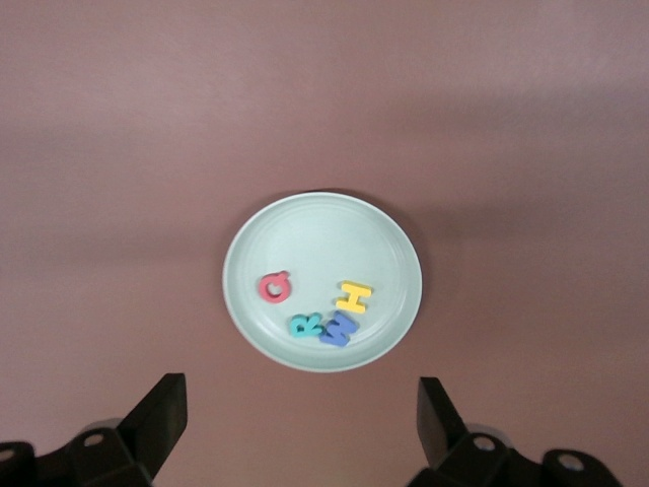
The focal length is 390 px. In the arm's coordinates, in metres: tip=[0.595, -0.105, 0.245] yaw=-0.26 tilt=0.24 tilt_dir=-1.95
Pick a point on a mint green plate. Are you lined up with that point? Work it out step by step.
Mint green plate: at (330, 238)
Where the gripper would land: (324, 231)
Error right in the picture ~ 0.006 m
Error up in the picture ~ -0.008 m
Picture right, in the arm's axes = (cos(yaw), sin(yaw)) = (cos(-0.26), sin(-0.26)) = (0.966, -0.257)
Picture up, in the arm's axes = (-sin(yaw), cos(yaw)) = (0.257, 0.966)
Move = error right * picture right + error up * picture up = 0.006 * (0.966, -0.257) + (-0.008) * (0.257, 0.966) = (0.004, -0.009) m
Target = tip + move = (0.595, -0.105) + (0.004, -0.009) = (0.599, -0.114) m
Length of the move = sqrt(0.004**2 + (-0.009)**2) = 0.010 m
Lined up (within 0.02 m)? 0.010 < 0.02, so yes
